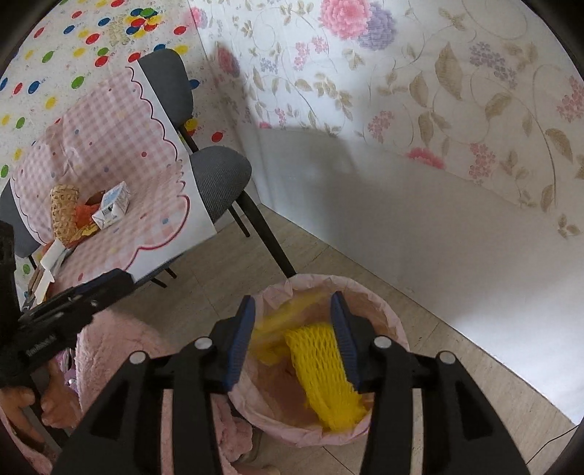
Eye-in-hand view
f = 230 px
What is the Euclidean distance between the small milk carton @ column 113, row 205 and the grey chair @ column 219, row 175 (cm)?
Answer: roughly 22.6 centimeters
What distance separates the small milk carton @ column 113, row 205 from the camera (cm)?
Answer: roughly 31.2 centimeters
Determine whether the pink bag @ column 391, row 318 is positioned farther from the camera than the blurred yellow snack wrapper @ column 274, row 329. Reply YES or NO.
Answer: NO
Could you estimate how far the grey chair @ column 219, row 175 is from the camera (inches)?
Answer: roughly 11.6 inches
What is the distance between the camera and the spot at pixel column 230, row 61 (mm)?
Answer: roughly 511 millimeters
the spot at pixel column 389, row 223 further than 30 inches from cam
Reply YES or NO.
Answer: NO
